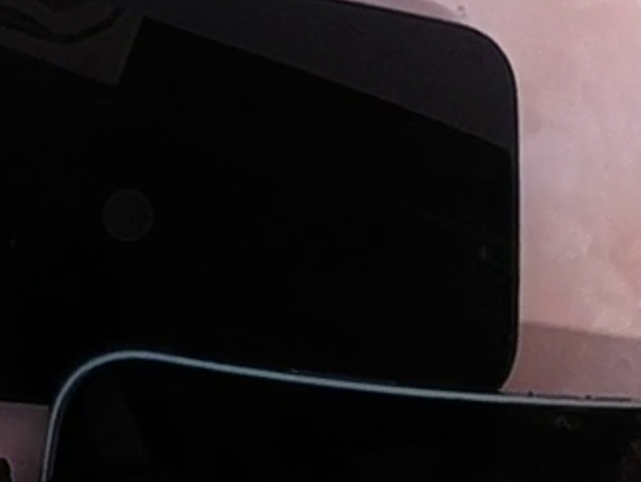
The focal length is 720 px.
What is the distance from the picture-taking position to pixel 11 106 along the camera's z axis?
100 millimetres

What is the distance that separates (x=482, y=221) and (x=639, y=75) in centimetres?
7.0

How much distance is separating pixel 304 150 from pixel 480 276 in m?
0.039

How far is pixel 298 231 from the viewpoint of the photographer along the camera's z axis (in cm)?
11.5

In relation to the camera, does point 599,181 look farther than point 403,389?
Yes

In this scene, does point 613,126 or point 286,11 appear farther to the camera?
point 613,126

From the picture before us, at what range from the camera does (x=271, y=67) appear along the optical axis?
11.5 centimetres

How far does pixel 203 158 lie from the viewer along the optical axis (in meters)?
0.110

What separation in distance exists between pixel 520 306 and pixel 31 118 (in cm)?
9.9

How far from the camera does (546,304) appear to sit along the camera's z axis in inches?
5.68

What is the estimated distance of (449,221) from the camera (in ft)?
0.408

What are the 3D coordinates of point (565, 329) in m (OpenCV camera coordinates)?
(0.052, 0.020, 0.146)

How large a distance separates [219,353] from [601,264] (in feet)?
0.290

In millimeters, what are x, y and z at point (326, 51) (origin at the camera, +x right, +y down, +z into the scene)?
(1, -32, 119)

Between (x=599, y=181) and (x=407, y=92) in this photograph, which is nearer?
(x=407, y=92)

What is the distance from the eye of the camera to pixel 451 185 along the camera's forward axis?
0.411 feet

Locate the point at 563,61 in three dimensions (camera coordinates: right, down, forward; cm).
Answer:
(5.5, -3.9, 15.1)

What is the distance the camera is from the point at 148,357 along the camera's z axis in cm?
10.0

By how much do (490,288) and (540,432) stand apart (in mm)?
27

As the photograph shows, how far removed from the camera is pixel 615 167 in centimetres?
15.4

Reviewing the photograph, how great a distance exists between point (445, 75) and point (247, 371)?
0.208 feet
